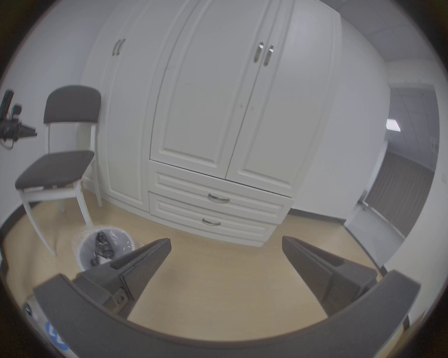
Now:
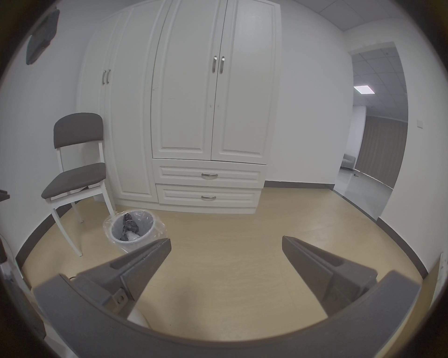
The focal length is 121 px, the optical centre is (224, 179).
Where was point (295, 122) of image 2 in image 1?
[325, 147]
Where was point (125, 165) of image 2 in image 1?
[117, 160]
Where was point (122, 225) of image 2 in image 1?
[94, 245]
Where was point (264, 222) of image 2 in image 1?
[270, 261]
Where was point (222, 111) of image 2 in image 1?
[255, 117]
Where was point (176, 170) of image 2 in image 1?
[177, 182]
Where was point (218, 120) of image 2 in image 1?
[247, 128]
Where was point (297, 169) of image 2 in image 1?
[313, 199]
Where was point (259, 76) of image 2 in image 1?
[311, 83]
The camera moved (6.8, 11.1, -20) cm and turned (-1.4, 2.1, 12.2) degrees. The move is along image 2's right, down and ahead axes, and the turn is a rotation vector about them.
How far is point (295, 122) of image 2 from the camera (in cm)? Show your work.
Same point in image 1: (325, 147)
Lens distortion: too large to triangulate
Depth by eye ≈ 121.0 cm
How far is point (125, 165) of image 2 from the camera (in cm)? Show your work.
Same point in image 1: (117, 160)
Lens distortion: too large to triangulate
Depth by eye ≈ 73.6 cm
